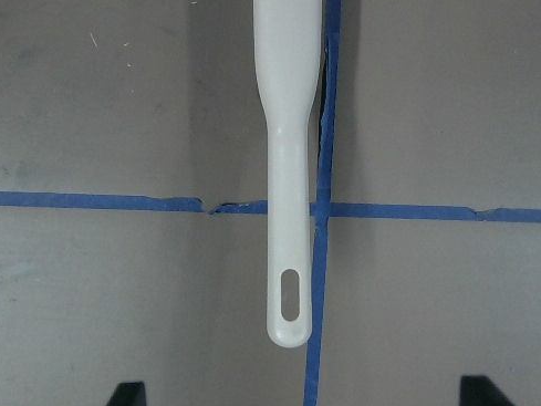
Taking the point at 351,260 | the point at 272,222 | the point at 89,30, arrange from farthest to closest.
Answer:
the point at 351,260, the point at 89,30, the point at 272,222

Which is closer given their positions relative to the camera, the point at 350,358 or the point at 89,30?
the point at 89,30

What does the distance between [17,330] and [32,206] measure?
91mm

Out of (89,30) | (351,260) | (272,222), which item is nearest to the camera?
(272,222)

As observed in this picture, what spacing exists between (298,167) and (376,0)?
134 mm

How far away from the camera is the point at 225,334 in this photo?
1.214ft

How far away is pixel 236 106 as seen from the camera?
345mm

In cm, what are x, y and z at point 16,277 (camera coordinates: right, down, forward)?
(-17.8, 5.2, 35.4)

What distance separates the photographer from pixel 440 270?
0.371m

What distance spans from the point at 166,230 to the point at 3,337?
14.0cm

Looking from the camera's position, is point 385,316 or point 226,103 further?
point 385,316

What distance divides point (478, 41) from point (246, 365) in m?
0.277

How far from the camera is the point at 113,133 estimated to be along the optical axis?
0.343 metres

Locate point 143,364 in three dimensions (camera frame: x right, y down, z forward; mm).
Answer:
(-92, 117, 370)

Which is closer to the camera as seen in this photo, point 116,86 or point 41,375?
point 116,86

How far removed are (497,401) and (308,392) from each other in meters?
0.270

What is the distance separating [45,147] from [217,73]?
0.125 meters

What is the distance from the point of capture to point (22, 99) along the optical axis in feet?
1.103

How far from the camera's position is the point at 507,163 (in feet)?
1.185

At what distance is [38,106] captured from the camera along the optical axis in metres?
0.337

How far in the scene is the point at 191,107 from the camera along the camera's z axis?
0.343 m

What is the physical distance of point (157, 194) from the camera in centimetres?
35.1

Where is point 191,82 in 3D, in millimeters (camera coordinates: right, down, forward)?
(-52, -80, 341)
